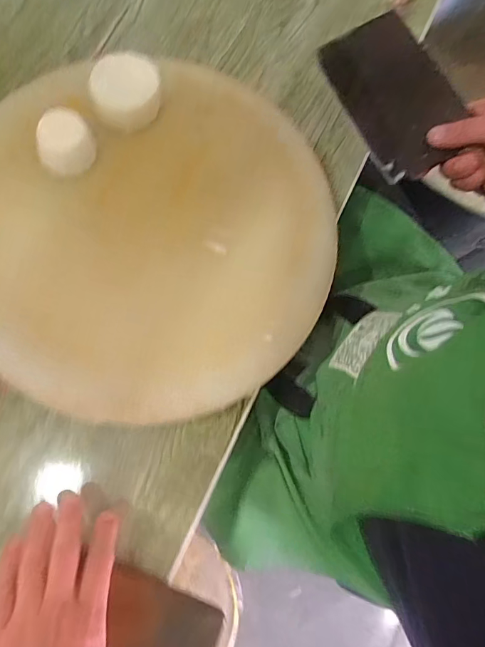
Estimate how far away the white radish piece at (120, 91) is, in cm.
43.2
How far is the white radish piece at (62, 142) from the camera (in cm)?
41.9
